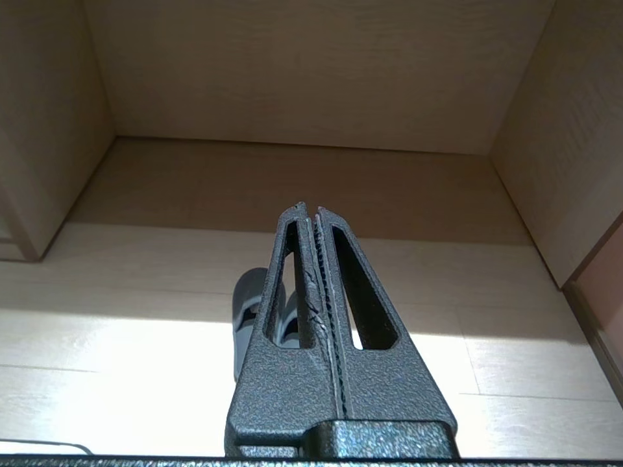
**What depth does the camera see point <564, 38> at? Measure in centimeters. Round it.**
Approximately 98 cm.

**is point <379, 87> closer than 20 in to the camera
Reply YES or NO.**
NO.

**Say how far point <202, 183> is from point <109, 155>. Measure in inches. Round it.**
Approximately 12 in.

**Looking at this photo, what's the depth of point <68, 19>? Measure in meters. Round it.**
Approximately 0.95 m.

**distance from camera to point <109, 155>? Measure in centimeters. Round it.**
Approximately 119 cm.

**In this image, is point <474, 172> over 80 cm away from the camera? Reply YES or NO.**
YES.

